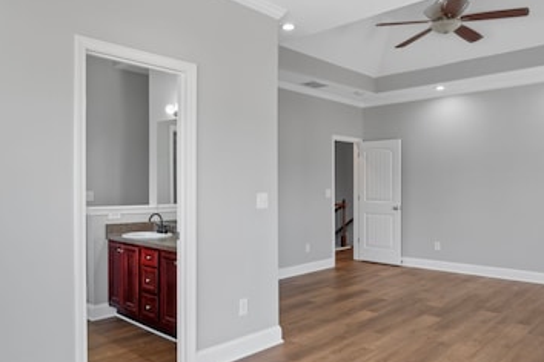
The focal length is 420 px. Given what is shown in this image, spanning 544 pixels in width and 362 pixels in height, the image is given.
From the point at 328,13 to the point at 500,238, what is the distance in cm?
443

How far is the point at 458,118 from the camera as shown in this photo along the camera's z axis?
6.74 metres

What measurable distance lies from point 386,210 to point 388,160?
2.87ft

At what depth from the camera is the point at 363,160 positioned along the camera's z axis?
7795 millimetres

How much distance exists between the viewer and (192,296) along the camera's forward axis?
299cm

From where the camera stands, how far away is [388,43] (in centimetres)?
642

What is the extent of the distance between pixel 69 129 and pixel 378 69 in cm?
550

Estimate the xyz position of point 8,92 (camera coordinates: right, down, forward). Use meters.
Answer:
(-1.35, -0.45, 2.14)

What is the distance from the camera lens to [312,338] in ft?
12.5

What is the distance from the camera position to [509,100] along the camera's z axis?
6280mm

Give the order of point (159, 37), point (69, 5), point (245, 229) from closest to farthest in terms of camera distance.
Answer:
1. point (69, 5)
2. point (159, 37)
3. point (245, 229)

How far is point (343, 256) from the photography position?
8082 millimetres

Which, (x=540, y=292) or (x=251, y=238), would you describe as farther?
(x=540, y=292)

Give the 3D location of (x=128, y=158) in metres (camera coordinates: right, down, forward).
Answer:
(-1.93, -0.29, 5.62)

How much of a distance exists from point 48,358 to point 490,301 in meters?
4.74

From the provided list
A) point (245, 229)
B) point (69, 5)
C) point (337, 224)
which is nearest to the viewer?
point (69, 5)

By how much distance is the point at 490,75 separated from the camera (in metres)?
5.96

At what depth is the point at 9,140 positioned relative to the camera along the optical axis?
214cm

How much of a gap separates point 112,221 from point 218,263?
1817mm

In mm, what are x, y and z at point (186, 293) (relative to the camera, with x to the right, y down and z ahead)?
(-616, 814, 2990)

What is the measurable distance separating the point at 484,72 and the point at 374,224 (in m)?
2.96

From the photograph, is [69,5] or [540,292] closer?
[69,5]

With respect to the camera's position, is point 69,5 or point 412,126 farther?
point 412,126
